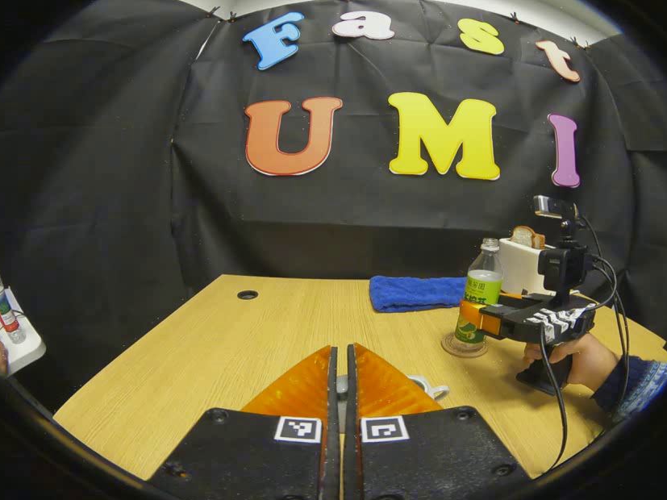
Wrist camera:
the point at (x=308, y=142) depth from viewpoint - 67.4 cm.
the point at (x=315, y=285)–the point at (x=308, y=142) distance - 45.6 cm.
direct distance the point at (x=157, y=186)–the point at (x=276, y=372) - 71.6 cm.
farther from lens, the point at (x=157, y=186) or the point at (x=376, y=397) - The point at (x=157, y=186).
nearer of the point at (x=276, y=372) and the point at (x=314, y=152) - The point at (x=276, y=372).
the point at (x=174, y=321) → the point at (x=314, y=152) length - 60.1 cm.
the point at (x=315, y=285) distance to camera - 68.6 cm.
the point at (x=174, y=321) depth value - 44.1 cm.
